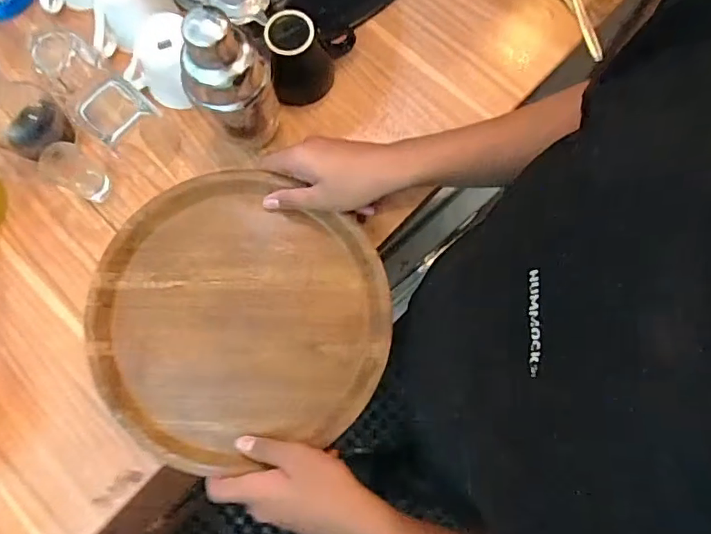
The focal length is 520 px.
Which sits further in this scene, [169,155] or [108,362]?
[169,155]

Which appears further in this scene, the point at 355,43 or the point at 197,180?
the point at 355,43

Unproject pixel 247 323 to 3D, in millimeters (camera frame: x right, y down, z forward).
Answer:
(-109, 57, 522)

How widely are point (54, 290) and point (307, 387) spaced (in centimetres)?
29.3

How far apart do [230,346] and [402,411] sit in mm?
184

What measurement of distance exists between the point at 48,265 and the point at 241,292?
21.8cm

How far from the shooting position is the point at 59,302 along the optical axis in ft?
1.812

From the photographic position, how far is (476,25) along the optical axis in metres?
0.601

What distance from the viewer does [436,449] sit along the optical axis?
50.3 centimetres

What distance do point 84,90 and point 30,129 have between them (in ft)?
0.231

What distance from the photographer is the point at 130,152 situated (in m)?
0.578

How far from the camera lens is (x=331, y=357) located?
1.692 feet

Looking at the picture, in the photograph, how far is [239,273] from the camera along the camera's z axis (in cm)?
53.1

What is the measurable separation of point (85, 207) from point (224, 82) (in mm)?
236

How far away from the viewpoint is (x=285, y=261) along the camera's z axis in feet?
1.744

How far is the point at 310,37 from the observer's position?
51.6cm

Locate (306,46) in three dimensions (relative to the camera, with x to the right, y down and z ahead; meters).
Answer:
(-0.049, -0.219, 0.517)

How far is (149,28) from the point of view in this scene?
0.545 meters

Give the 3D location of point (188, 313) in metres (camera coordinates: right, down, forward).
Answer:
(-0.168, 0.047, 0.523)

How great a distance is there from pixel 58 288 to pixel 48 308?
2.2cm

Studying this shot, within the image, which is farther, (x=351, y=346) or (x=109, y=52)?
(x=109, y=52)
